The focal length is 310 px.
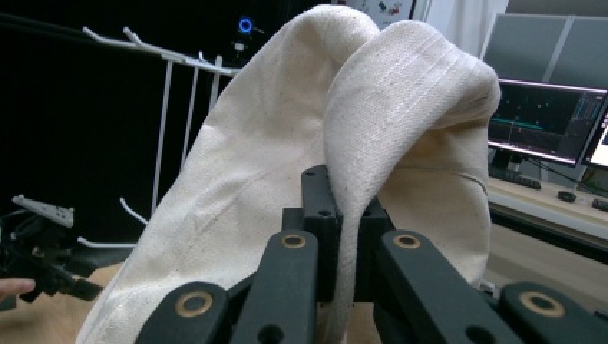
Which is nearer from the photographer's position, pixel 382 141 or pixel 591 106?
pixel 382 141

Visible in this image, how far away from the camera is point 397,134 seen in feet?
0.28

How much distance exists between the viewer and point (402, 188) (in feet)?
0.48

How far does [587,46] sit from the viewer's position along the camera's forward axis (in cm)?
161.2

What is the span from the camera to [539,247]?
1.25 metres

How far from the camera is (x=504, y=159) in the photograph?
67.62 inches

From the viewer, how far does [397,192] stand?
14.7 centimetres

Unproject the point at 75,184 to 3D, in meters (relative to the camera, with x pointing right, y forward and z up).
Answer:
(-0.763, 1.034, -0.042)

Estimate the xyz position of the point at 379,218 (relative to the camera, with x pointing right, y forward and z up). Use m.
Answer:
(0.020, 0.081, -0.012)

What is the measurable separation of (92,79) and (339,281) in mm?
1227

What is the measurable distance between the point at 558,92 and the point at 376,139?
1861mm

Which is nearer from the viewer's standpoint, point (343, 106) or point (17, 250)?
point (343, 106)

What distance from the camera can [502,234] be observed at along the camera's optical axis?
1.33m

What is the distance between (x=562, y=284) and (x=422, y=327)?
1583 millimetres

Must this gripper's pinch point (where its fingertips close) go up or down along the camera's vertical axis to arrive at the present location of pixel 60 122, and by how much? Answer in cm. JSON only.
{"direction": "up", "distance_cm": 16.2}

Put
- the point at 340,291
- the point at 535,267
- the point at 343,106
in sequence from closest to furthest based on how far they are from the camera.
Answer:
the point at 340,291, the point at 343,106, the point at 535,267

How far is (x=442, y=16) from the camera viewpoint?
5.004 feet

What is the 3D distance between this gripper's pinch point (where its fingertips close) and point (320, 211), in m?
0.03

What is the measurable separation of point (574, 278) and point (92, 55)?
191.5 centimetres

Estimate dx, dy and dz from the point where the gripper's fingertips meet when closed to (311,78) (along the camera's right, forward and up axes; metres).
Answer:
(-0.004, 0.054, 0.057)

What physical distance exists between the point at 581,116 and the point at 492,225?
670 mm

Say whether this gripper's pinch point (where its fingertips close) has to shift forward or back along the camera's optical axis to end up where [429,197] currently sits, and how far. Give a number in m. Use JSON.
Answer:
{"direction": "forward", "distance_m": 0.030}

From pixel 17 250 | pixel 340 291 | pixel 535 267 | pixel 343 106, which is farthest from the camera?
pixel 535 267

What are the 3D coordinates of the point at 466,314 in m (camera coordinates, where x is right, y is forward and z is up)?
(0.026, 0.050, -0.023)

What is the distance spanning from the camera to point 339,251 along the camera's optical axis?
8.2 centimetres

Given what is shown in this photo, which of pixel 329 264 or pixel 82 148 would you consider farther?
pixel 82 148

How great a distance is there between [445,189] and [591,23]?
2.17m
